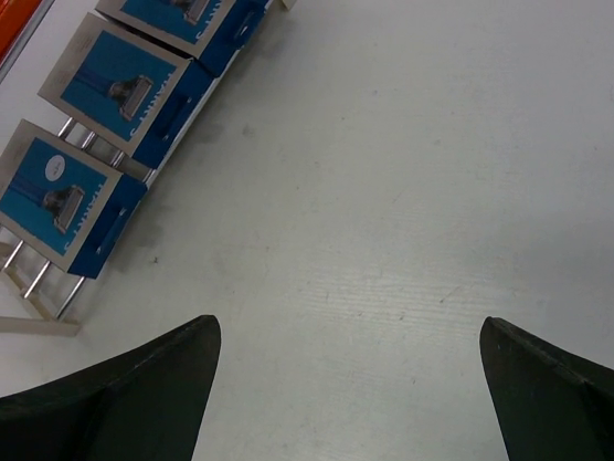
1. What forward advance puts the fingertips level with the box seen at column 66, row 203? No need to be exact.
10 inches
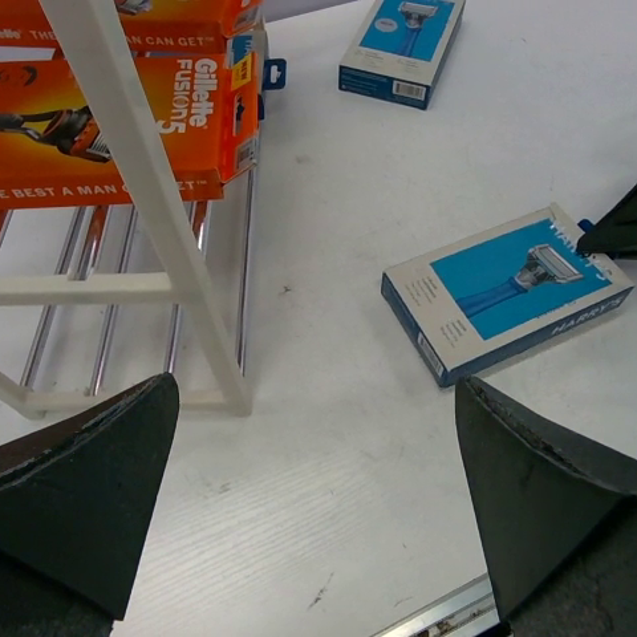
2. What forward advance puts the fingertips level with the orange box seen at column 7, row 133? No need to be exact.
7 inches
